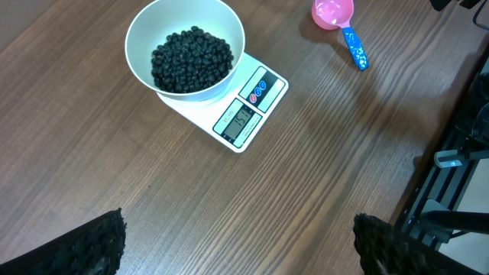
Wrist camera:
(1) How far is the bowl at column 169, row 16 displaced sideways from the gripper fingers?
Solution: Something like 12.1 cm to the left.
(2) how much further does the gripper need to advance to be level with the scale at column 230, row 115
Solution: Still 30.8 cm.
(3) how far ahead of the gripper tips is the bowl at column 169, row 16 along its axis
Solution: Estimated 36.1 cm.
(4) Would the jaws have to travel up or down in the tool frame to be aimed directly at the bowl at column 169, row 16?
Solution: For pointing at the bowl at column 169, row 16, the required vertical shift in the end effector's frame is up.
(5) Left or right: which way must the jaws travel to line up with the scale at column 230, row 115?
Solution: Pretty sure it's left.
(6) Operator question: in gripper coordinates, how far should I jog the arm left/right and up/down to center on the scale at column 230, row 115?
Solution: Move 2.6 cm to the left and 7.3 cm down.
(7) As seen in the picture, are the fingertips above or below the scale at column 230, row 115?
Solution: The fingertips appear below the scale at column 230, row 115 in the picture.
